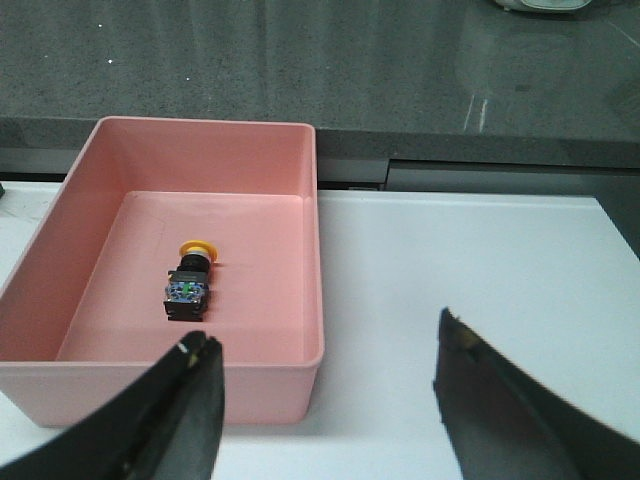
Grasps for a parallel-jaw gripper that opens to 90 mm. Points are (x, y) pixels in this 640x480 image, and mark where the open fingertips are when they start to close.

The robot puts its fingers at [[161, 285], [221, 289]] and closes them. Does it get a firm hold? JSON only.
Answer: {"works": true}

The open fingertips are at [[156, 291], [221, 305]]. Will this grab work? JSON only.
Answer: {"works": true}

